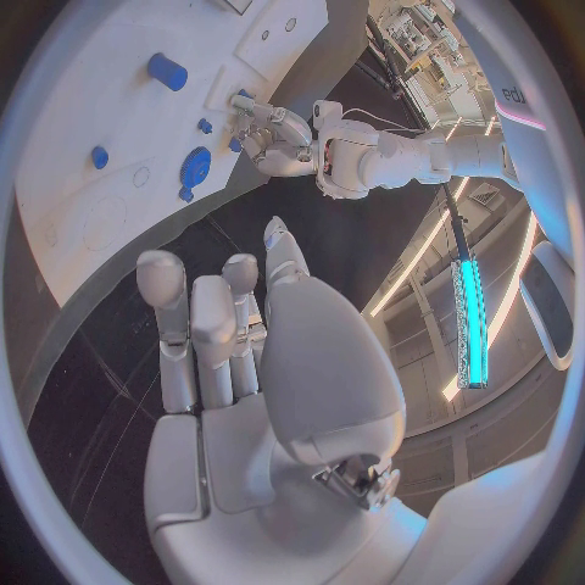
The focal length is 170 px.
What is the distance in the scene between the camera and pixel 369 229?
43.57 inches

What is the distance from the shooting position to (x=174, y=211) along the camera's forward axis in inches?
9.63

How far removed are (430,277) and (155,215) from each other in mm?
3490

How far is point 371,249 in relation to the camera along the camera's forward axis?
45.48 inches

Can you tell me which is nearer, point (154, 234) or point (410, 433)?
point (154, 234)

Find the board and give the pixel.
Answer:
(87,135)

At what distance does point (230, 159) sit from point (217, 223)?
597 millimetres

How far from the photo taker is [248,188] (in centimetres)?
54.8

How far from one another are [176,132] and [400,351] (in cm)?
323.7

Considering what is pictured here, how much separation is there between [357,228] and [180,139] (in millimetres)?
1177

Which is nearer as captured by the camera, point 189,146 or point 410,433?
point 189,146

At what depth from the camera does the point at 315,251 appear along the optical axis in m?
1.157

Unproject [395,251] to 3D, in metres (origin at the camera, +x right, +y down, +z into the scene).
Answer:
(0.885, -0.264, 1.157)

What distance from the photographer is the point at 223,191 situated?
0.393 m

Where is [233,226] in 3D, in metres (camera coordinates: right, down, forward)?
(-0.323, -0.318, 0.927)

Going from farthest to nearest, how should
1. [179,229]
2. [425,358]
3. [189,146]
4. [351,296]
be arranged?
1. [425,358]
2. [351,296]
3. [179,229]
4. [189,146]

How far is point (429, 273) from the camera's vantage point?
2300 mm

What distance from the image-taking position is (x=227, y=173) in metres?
0.338

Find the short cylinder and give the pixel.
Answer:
[166, 72]
